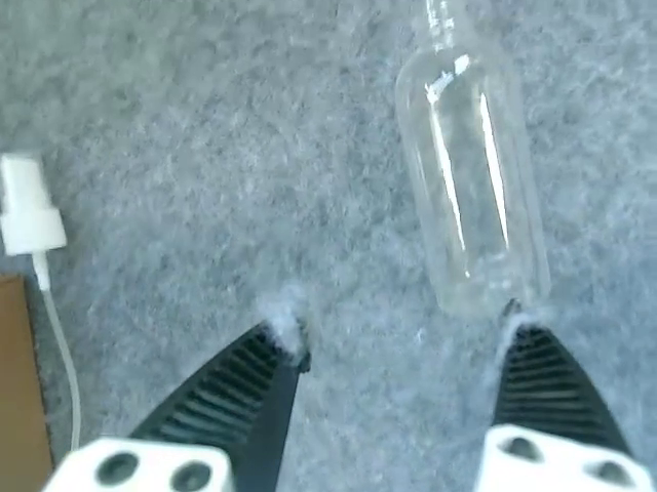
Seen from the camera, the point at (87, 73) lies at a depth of 0.194 m.
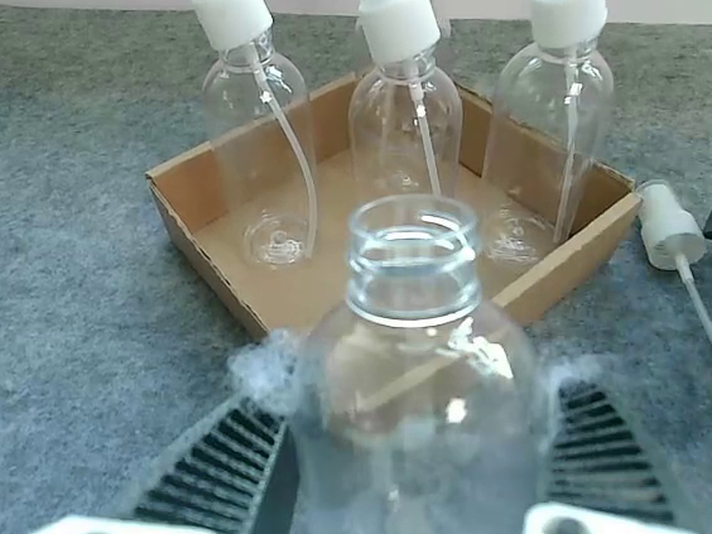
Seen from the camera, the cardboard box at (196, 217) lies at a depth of 0.287 m.
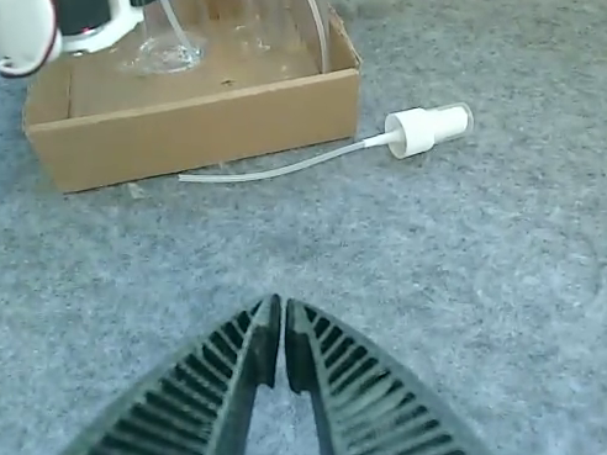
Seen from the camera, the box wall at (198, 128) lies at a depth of 0.261 m.
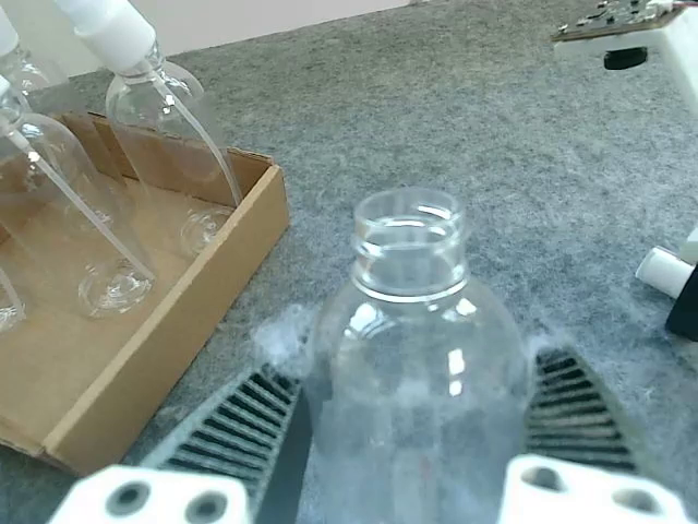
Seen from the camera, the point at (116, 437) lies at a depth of 0.188 m.
